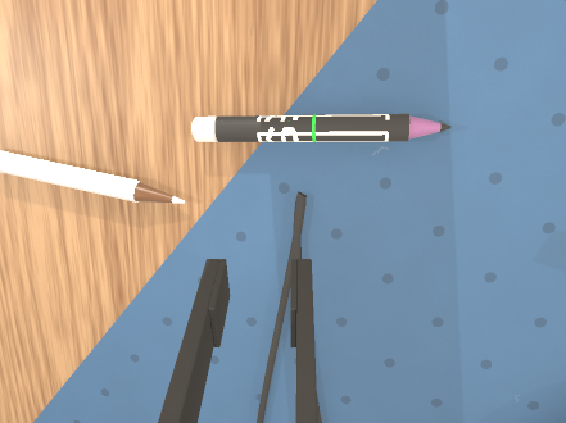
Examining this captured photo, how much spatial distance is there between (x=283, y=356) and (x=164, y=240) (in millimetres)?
77

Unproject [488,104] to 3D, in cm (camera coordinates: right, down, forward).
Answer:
(7.6, -4.0, 15.9)

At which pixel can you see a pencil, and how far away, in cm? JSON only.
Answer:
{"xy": [73, 177], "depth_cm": 18.9}

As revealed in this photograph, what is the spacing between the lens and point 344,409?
0.675 ft

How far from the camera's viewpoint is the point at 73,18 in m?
0.180

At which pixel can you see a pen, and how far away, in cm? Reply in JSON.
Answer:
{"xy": [312, 128], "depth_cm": 16.3}

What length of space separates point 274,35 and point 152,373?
17.0cm

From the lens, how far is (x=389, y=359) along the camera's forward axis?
194 millimetres

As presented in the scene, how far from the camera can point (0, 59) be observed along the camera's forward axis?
19.0 centimetres

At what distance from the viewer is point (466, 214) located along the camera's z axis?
17.1cm

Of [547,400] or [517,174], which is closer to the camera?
[517,174]

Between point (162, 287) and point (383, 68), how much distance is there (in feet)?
0.447

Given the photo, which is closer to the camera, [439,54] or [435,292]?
[439,54]

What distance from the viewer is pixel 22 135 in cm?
19.8

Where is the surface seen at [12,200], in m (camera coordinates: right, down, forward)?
(-0.126, -0.005, 0.208)

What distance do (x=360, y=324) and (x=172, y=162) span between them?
0.357 ft

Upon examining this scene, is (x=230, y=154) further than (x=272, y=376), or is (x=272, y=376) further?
(x=272, y=376)

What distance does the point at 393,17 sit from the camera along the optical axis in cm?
15.7

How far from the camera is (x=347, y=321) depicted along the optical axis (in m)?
0.193
